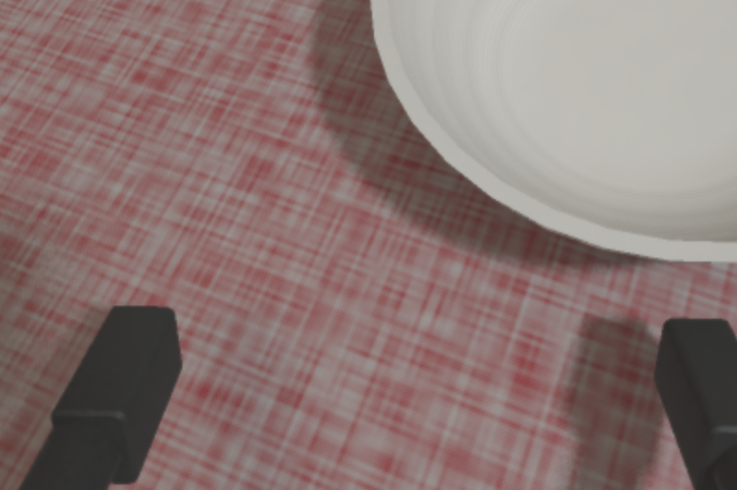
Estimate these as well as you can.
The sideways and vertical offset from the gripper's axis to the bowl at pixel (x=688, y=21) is 0.054 metres right and 0.032 metres up.
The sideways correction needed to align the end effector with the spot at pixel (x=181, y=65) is 0.053 metres left.
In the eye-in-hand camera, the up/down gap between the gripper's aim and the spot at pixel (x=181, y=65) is 0.020 metres up.
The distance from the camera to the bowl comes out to 0.163 metres.
